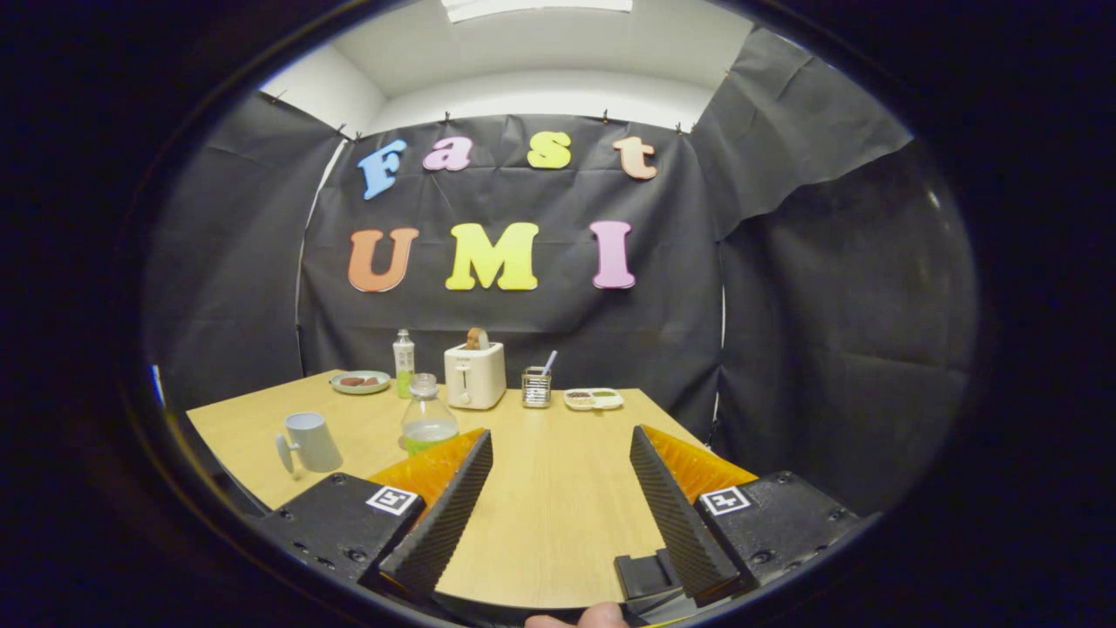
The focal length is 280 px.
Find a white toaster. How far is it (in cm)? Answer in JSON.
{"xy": [474, 374], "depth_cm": 68.0}
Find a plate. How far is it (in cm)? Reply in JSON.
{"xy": [361, 382], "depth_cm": 69.2}
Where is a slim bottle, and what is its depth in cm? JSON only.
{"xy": [404, 364], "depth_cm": 69.3}
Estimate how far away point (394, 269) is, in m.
0.942
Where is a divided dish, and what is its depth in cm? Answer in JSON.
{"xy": [593, 399], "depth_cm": 74.3}
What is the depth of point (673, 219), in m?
1.020
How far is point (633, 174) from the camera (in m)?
1.034
